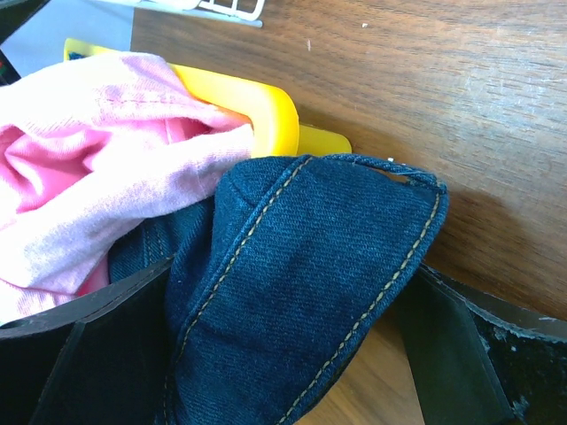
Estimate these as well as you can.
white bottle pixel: Not in view.
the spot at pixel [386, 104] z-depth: 15 cm.
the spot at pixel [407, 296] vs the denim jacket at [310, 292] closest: The denim jacket at [310, 292].
